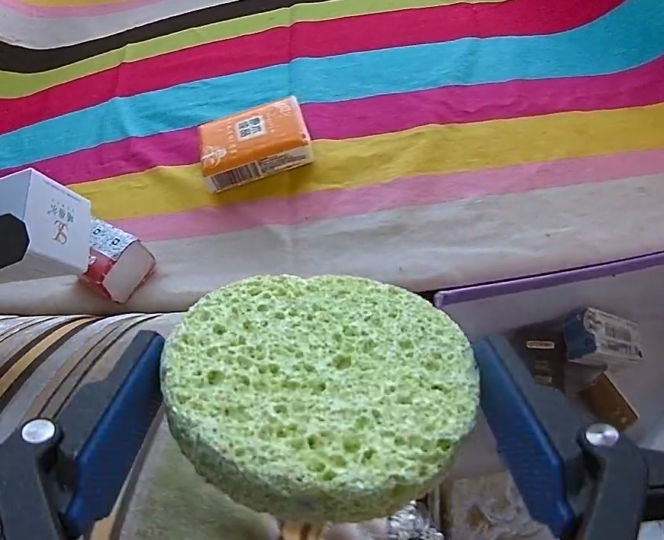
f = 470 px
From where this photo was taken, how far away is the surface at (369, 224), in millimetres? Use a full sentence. In this image, the depth of the surface at (369, 224) is roughly 285 mm.
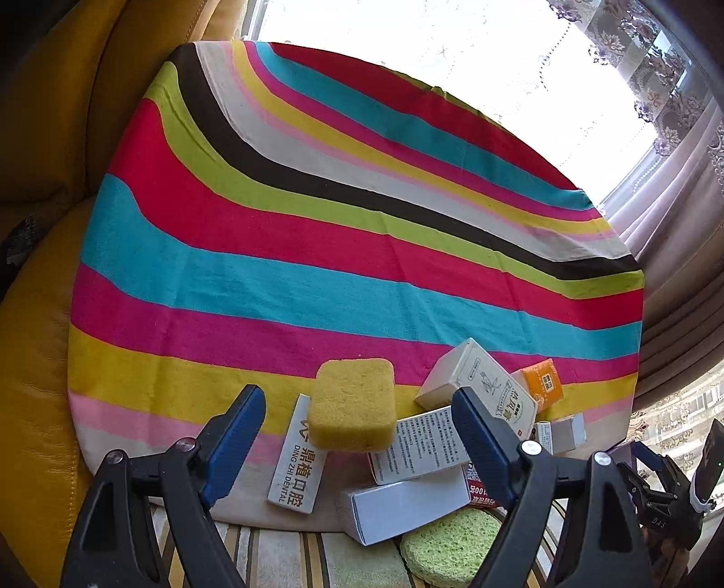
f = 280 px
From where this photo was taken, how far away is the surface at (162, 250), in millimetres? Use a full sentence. In this image, the depth of the surface at (162, 250) is roughly 193 mm.
